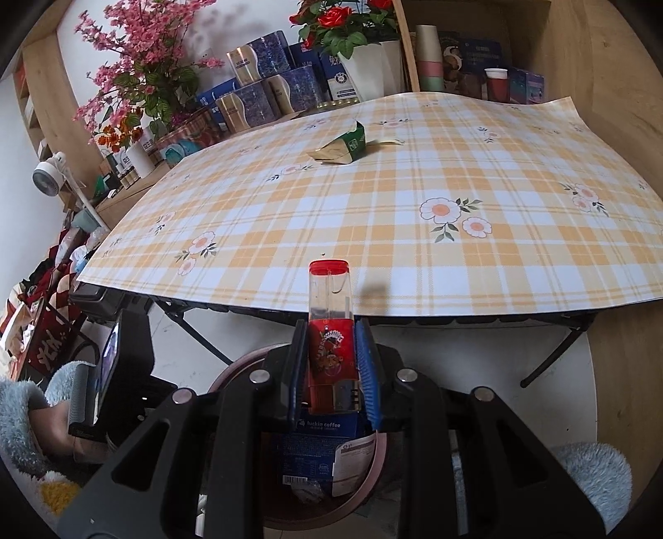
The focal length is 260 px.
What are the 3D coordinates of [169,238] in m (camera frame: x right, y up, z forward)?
(-0.241, 0.041, 0.322)

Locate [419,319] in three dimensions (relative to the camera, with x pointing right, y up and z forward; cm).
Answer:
(5.6, -3.4, 15.5)

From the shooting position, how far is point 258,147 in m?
0.490

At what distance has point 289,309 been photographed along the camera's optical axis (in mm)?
183

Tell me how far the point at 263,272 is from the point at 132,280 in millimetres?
229

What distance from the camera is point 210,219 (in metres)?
0.319

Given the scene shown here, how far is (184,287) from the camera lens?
0.234 metres

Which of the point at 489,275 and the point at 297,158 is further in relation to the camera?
the point at 297,158

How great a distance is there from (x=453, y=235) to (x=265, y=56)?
0.870 m

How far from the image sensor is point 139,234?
0.383m

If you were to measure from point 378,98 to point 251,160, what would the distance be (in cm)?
37.7

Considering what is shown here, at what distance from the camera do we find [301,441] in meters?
0.304

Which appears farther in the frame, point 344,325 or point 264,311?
point 264,311

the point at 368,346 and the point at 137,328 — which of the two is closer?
the point at 368,346

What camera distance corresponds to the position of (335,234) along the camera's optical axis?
228 millimetres

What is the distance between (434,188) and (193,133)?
0.861m

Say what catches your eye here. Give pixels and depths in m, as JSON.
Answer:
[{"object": "pale scrap", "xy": [388, 142], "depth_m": 0.341}, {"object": "small upright packet", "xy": [330, 332], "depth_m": 0.116}, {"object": "orange-and-white checked tablecloth", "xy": [414, 199], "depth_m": 0.234}]

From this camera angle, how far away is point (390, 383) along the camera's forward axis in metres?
0.076
